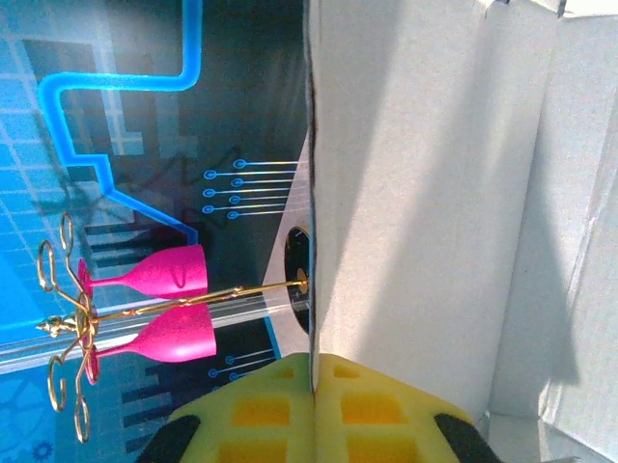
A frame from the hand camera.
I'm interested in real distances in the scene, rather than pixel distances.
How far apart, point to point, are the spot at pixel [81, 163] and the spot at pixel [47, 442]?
They're about 20.3 in apart.
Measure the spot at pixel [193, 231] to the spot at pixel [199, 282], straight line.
Looks like 3.6 in.
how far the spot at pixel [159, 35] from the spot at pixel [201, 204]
roughly 9.8 in
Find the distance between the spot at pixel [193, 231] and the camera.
Close to 23.7 in.
